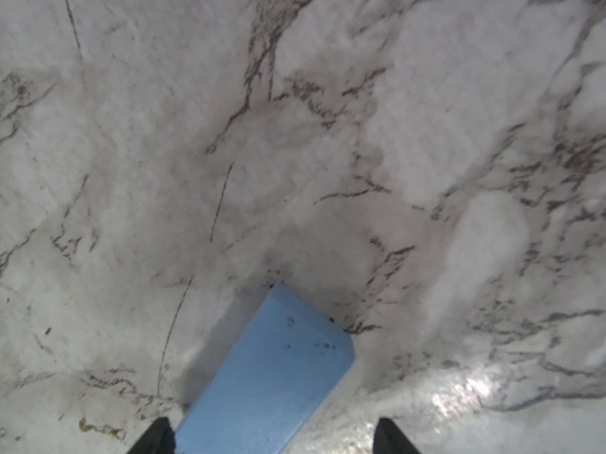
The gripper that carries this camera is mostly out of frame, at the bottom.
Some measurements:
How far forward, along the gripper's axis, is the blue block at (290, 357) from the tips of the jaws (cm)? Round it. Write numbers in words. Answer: One centimetre.
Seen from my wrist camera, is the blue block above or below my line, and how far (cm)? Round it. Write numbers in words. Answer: Up by two centimetres.
